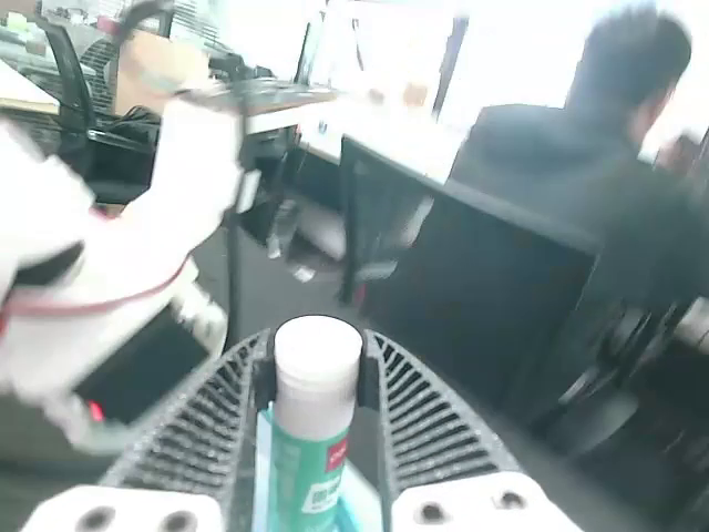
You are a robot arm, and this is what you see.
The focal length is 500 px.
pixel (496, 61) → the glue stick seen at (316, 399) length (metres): 2.20
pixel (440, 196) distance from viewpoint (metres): 0.73
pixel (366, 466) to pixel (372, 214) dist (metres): 0.49
